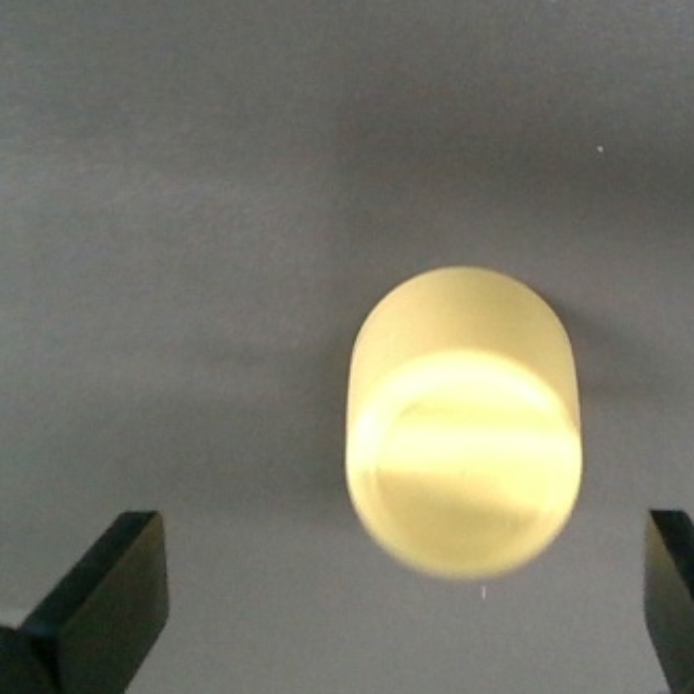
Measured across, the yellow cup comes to 2.2 inches.
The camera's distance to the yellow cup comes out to 7.4 inches.
